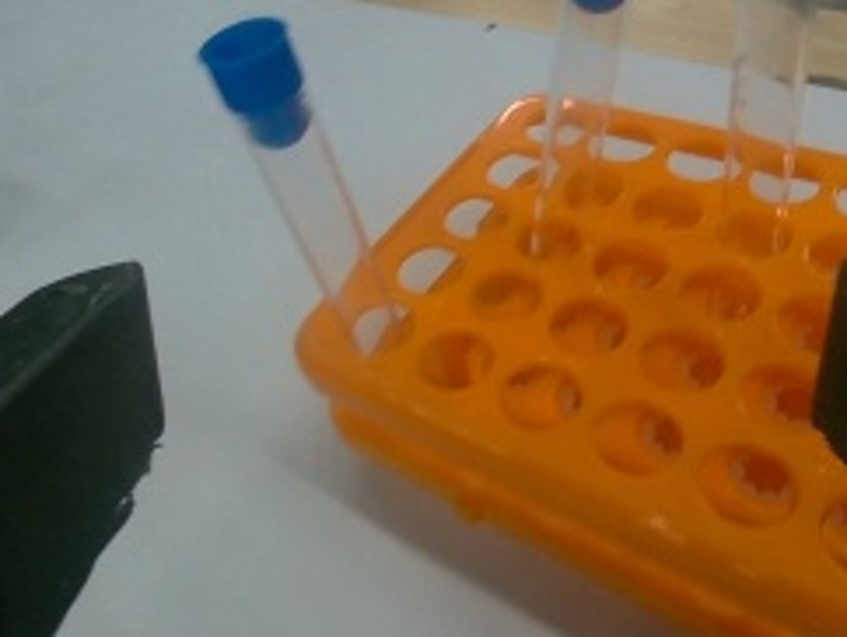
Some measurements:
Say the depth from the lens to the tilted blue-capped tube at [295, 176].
15 centimetres

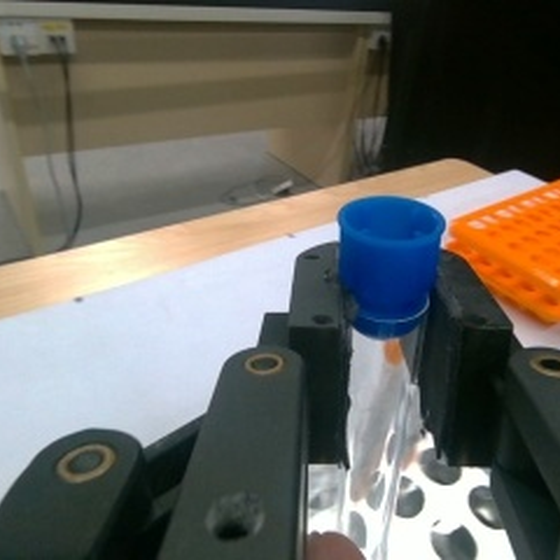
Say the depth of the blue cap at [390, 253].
9 centimetres

